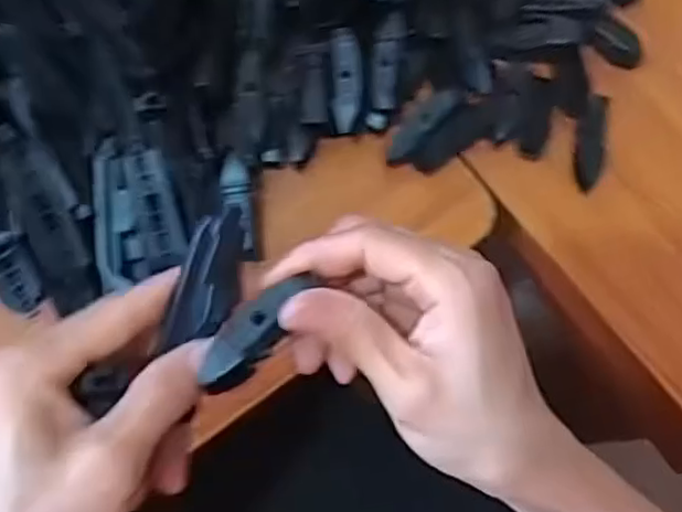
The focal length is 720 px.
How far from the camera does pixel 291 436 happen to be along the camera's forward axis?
0.42 m

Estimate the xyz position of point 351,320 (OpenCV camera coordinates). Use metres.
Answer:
(0.004, 0.022, 0.246)

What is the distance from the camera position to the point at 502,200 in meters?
0.38

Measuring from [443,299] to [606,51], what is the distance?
0.735ft

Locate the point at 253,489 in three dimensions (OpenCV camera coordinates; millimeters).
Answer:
(-50, 134, 417)

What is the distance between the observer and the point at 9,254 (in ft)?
1.06

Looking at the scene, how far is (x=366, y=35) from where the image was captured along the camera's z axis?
0.37 metres

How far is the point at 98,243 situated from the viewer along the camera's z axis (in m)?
0.34

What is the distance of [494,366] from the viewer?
24.0 cm

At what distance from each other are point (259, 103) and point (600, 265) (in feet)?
0.63

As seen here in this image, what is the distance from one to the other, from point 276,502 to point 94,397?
212mm

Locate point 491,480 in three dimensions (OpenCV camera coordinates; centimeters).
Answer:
(5.3, 7.8, 25.2)

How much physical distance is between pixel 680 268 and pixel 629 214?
1.48 inches

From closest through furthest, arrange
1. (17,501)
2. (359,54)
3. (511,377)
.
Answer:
1. (17,501)
2. (511,377)
3. (359,54)

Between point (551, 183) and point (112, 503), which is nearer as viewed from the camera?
point (112, 503)

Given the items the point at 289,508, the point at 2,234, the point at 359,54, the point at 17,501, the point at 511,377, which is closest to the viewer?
the point at 17,501

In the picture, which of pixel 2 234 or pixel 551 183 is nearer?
pixel 2 234

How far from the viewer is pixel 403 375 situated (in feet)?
0.79

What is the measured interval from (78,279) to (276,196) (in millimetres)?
106

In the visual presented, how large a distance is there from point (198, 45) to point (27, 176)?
4.05 inches

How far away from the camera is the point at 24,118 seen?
0.33m

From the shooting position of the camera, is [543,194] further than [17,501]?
Yes

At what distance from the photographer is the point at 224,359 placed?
244 millimetres
